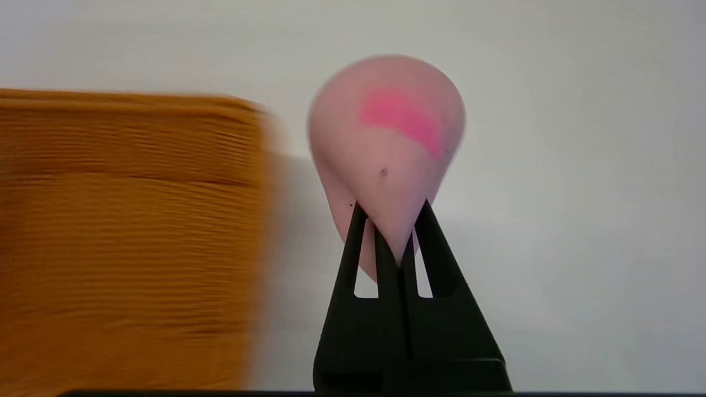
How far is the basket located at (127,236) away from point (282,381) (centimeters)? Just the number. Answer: 16.8
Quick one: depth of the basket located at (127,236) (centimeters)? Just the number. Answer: 28.5
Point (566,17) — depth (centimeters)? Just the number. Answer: 29.8
